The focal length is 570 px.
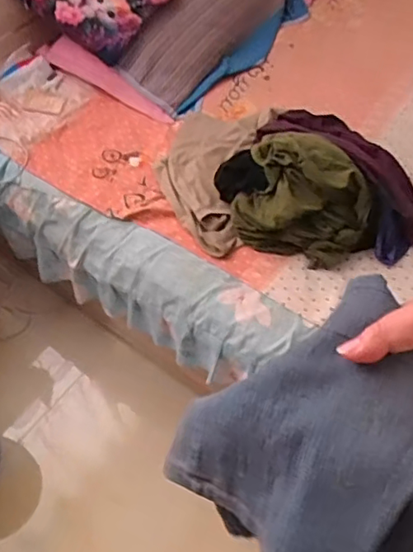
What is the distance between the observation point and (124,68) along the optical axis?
1374 millimetres

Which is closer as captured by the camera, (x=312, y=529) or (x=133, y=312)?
(x=312, y=529)

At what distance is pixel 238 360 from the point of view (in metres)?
1.100

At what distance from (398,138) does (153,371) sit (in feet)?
2.975

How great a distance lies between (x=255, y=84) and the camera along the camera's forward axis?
4.738 feet

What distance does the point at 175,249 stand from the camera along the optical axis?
3.853 ft

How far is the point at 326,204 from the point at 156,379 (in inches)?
31.63

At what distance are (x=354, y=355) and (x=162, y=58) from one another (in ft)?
3.911

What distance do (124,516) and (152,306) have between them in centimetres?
58.8

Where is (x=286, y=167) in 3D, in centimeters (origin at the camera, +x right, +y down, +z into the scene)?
(15.8, -21.4, 112.8)

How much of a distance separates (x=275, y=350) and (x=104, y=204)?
0.489 metres

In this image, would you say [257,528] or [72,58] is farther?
[72,58]

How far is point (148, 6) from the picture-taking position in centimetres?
135.6

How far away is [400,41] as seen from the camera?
58.78 inches

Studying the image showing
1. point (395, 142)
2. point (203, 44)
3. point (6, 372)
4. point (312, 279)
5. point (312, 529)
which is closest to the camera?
point (312, 529)

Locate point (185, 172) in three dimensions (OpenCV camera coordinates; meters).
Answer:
(-0.047, -0.233, 1.277)

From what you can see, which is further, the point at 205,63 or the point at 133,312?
the point at 205,63

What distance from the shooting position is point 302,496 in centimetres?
38.4

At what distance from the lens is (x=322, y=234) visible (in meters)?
1.150

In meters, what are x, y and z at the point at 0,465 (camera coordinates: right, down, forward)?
(-0.523, 0.481, 1.433)

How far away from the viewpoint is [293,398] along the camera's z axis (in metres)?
0.411

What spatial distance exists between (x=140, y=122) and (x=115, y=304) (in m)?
0.456

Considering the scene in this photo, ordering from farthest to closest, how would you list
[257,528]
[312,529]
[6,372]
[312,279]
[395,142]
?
[6,372], [395,142], [312,279], [257,528], [312,529]
